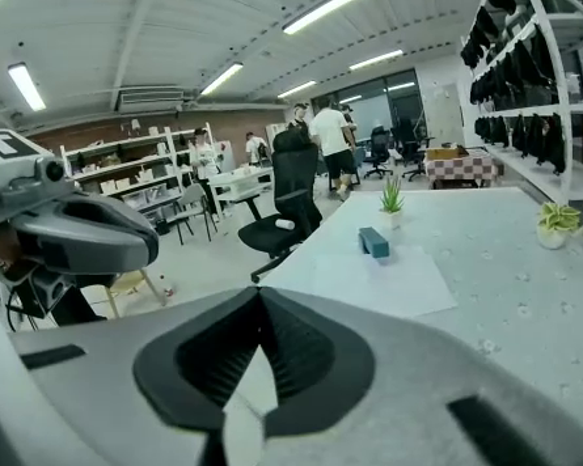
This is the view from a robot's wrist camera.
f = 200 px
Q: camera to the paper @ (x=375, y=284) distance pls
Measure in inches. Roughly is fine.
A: 13 inches
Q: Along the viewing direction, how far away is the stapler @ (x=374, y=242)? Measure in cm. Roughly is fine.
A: 36 centimeters
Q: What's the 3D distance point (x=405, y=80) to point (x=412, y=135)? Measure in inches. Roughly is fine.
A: 80 inches
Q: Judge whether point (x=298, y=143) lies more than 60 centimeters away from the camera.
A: yes
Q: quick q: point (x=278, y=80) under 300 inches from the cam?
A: yes
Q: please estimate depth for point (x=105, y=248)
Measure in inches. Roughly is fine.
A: 3 inches
